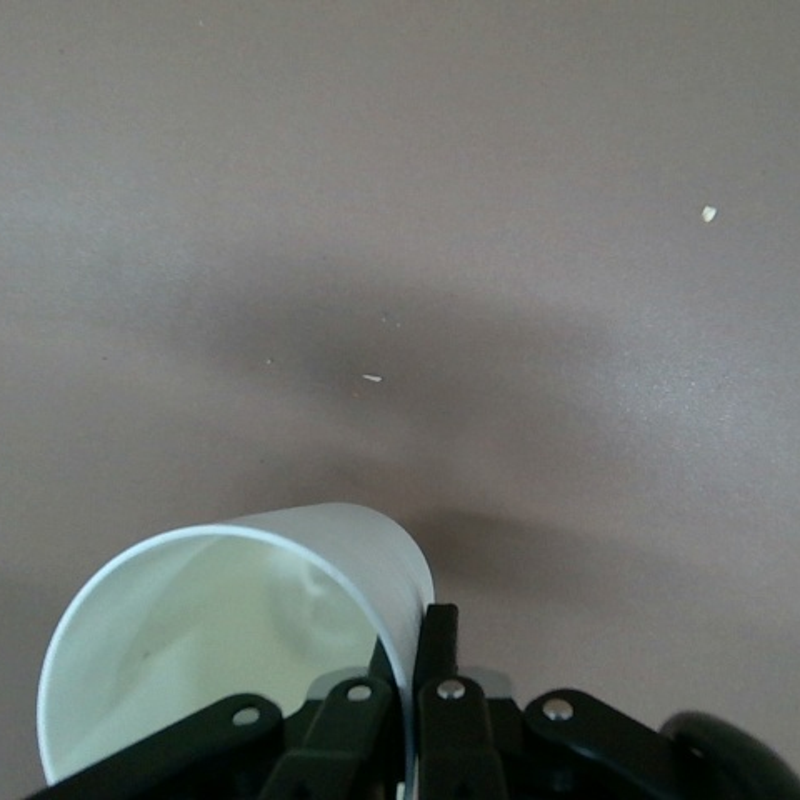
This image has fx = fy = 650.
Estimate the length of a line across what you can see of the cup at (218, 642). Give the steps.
Physical span ≈ 7.6 cm
Opposite edges: (51, 641), (416, 645)
Apparent span = √((416 - 51)² + (645 - 641)²) = 365 px
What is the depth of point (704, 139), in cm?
21.4
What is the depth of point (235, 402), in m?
0.24
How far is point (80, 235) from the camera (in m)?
0.24
